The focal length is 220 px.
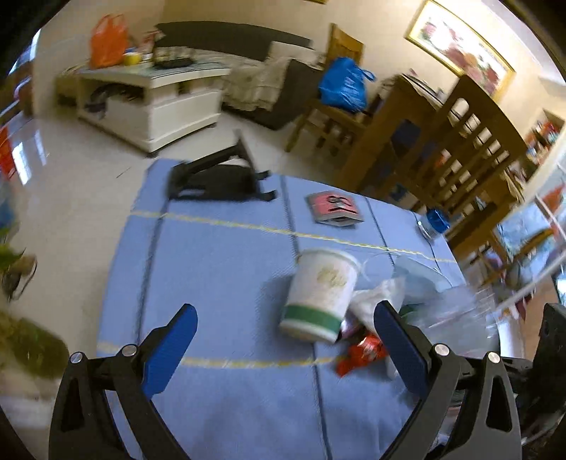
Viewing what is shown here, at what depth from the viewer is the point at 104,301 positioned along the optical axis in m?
0.14

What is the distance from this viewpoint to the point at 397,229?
14.63 inches

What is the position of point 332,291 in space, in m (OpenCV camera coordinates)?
(0.040, 0.040, 0.176)

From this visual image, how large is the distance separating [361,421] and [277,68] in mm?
1680

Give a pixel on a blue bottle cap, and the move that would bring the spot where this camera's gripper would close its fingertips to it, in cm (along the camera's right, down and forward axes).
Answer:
[437, 219], offset (33.7, -8.9, 26.2)

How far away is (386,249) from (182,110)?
1185 mm

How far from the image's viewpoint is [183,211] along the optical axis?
235mm

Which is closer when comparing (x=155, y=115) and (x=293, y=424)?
(x=293, y=424)

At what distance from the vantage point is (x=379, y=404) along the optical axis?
6.66 inches

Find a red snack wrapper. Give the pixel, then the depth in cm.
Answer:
(364, 353), 17.7 cm

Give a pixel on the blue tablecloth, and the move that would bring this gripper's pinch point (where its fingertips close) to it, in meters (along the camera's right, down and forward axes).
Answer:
(218, 269), offset (-0.066, -0.009, 0.079)

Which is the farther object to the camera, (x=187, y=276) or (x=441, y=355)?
(x=187, y=276)

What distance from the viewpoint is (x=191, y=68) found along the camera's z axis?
2.494 feet

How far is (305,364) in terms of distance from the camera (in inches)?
7.08

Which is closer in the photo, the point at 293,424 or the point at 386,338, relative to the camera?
the point at 386,338

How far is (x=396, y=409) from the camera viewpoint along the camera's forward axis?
16.8 cm

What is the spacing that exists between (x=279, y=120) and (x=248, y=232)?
4.814 feet

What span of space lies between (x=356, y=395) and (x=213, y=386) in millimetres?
138

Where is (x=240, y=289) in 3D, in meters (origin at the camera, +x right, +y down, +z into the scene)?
(-0.043, 0.044, 0.205)

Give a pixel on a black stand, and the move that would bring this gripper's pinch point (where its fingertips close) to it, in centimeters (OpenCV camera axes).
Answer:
[218, 176], offset (-9.0, -12.7, 14.8)

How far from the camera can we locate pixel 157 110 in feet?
2.52
